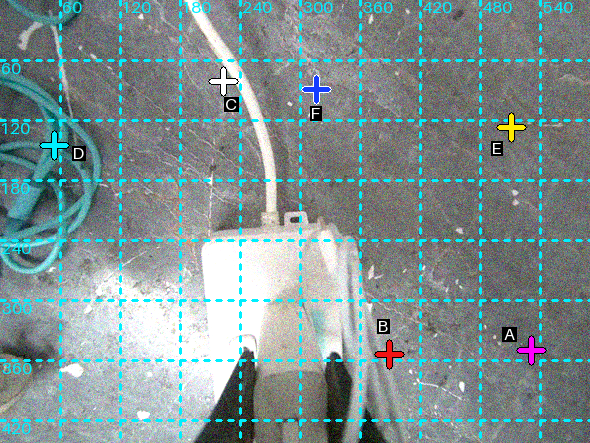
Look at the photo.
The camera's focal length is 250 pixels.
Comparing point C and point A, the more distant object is point A.
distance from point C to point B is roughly 212 millimetres
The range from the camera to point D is 134 millimetres.
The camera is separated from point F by 159 millimetres.
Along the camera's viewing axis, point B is 189 millimetres out.
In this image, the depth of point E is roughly 185 millimetres.
